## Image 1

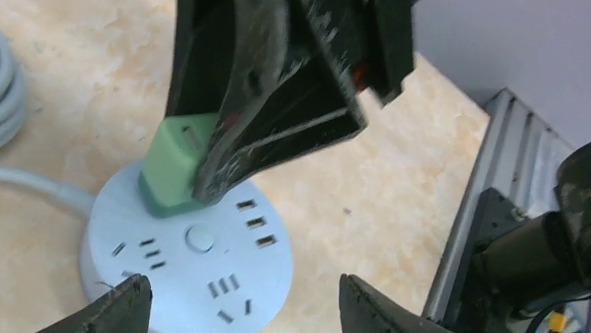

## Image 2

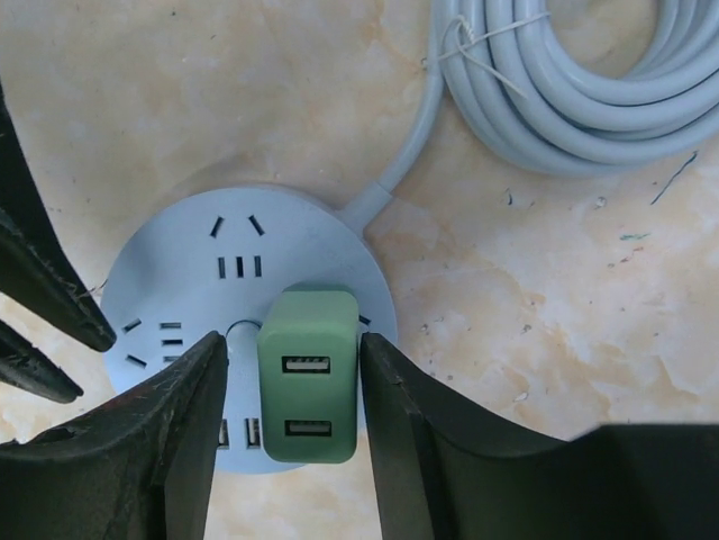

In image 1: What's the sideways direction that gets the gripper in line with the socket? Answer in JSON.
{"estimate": "left"}

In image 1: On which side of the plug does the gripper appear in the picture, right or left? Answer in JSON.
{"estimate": "right"}

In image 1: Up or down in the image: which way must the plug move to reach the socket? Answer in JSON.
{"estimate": "down"}

